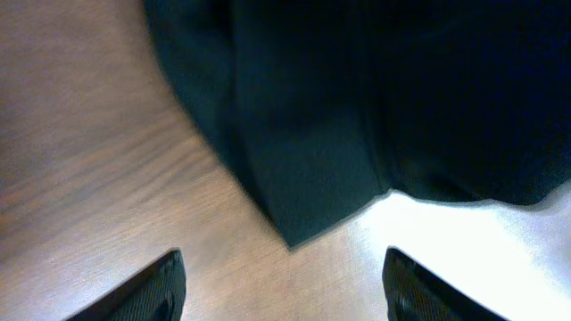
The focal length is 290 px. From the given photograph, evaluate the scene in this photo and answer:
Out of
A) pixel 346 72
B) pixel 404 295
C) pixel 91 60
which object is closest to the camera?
pixel 404 295

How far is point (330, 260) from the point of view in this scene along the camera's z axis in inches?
7.35

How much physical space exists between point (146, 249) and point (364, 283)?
0.459 ft

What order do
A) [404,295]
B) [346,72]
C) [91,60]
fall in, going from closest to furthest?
[404,295] < [91,60] < [346,72]

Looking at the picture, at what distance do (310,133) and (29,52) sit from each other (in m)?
0.14

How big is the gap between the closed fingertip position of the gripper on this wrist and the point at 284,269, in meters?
0.09

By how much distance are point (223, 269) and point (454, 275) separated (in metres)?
0.17

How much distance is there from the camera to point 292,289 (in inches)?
7.26

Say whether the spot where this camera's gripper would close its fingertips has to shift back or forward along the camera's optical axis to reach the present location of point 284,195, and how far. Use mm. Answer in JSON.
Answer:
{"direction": "forward", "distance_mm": 71}

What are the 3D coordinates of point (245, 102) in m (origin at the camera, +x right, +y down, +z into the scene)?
(-0.022, -0.031, 0.155)

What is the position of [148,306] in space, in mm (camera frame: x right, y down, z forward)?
(-34, 36, 71)

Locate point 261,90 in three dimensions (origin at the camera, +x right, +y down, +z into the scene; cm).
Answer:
(-1.3, -3.8, 15.6)

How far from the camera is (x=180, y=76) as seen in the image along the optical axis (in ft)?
0.48

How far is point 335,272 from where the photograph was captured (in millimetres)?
189

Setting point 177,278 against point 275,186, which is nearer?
point 177,278

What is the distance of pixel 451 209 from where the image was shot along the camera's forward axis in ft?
0.66

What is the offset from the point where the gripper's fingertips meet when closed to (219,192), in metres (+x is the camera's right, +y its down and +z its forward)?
(-0.036, -0.016, 0.066)

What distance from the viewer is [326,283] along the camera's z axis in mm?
189

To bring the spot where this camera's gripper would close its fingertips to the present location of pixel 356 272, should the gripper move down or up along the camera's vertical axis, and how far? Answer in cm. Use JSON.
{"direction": "down", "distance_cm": 4.1}

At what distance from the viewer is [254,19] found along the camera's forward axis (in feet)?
0.49

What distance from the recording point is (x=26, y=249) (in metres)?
0.14

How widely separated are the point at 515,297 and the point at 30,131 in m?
0.35

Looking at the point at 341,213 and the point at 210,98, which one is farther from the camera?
the point at 341,213

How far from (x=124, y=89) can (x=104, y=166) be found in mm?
40

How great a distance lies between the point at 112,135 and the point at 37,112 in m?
0.03

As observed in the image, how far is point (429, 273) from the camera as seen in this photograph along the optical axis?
2.89 inches

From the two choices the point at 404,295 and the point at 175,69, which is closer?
the point at 404,295
